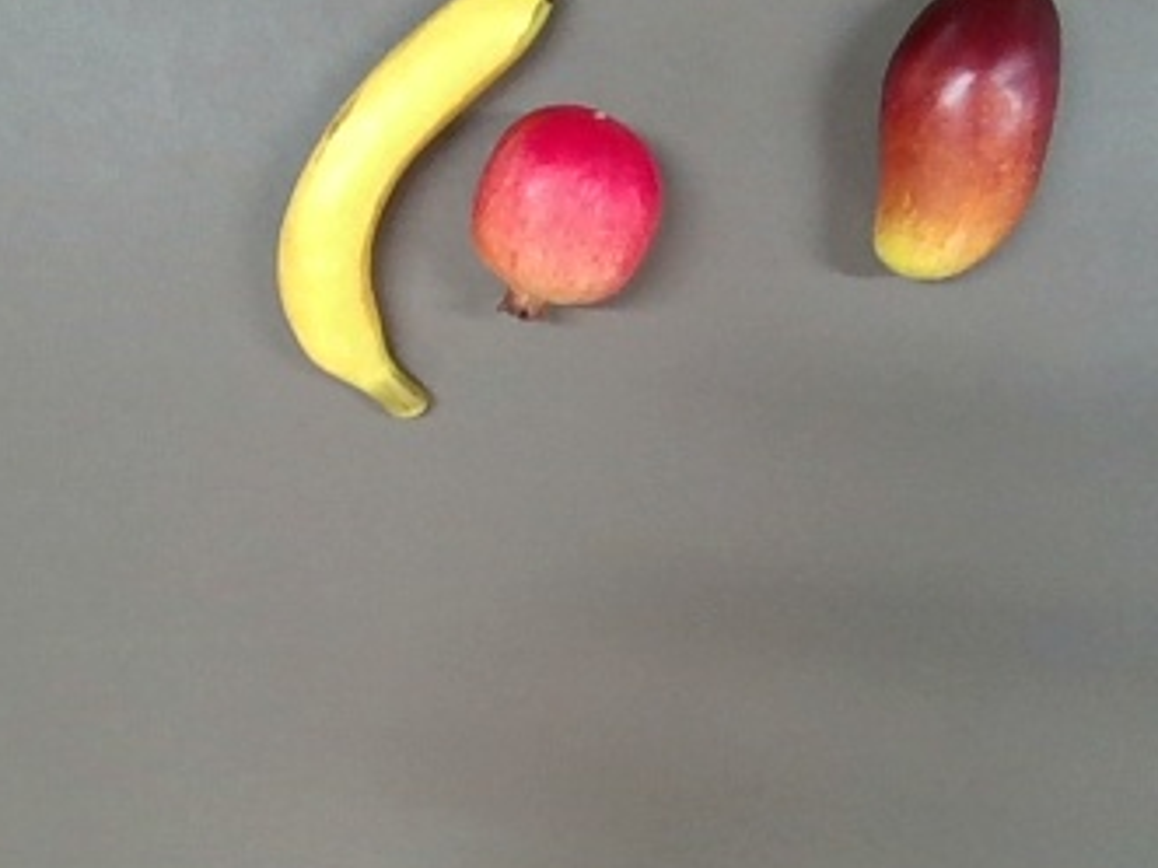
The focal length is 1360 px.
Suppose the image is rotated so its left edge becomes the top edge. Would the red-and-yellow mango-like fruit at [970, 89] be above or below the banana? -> Below.
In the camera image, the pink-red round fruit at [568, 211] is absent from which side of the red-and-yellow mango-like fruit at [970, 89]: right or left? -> Right.
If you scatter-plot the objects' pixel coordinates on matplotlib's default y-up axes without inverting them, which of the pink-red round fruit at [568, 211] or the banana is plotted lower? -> The banana.
